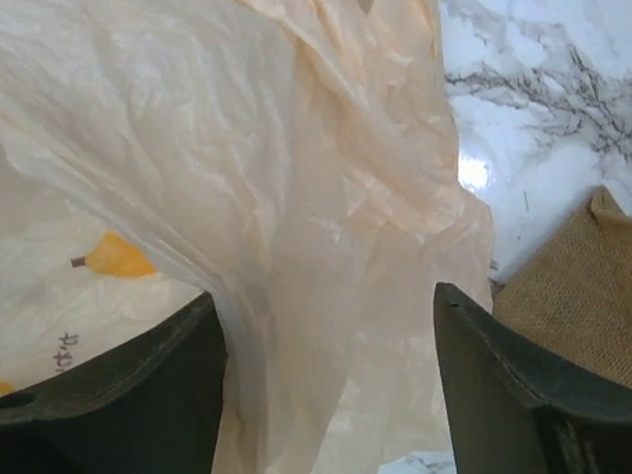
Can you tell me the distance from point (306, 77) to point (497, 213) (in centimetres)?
20.6

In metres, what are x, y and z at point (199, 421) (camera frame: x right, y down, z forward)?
(-0.024, 0.038, 0.116)

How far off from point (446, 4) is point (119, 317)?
0.909 feet

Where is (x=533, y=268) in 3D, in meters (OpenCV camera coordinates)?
(0.144, 0.021, 0.352)

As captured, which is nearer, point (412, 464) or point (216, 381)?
point (216, 381)

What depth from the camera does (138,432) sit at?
85 millimetres

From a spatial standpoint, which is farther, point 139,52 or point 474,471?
point 139,52

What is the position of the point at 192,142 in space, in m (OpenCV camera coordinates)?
(-0.037, -0.028, 0.167)

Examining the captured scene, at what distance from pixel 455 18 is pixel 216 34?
0.210 m

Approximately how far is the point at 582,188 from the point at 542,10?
122 millimetres

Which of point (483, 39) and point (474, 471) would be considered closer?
point (474, 471)

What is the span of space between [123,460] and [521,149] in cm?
33.1

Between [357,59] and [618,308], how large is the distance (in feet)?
0.718

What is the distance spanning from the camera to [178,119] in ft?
0.548

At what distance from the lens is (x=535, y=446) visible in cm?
6.4

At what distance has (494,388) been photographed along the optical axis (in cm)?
8.3

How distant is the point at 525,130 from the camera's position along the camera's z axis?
352 mm

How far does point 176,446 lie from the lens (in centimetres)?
10.1

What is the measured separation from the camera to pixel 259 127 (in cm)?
18.0

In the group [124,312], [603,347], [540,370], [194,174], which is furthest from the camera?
[124,312]

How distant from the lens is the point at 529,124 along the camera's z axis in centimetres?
35.2

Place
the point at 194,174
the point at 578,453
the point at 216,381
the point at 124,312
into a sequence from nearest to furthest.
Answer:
the point at 578,453 → the point at 216,381 → the point at 194,174 → the point at 124,312

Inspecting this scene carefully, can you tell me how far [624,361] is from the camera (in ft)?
0.933
